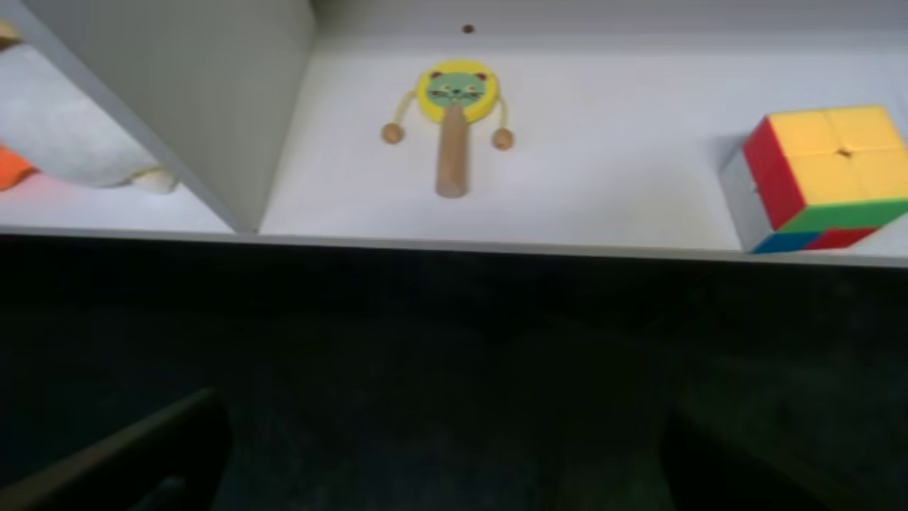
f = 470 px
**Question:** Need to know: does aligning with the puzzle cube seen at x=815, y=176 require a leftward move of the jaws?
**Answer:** No.

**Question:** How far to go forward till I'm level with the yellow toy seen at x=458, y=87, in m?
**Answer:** 0.233 m.

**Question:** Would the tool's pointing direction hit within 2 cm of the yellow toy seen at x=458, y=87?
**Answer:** No.

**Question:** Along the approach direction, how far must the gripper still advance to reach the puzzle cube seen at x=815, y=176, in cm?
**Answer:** 12.1 cm.

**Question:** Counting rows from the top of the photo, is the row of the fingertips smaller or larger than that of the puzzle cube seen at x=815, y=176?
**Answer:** Larger.

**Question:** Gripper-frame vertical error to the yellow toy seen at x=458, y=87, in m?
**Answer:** Up by 0.031 m.

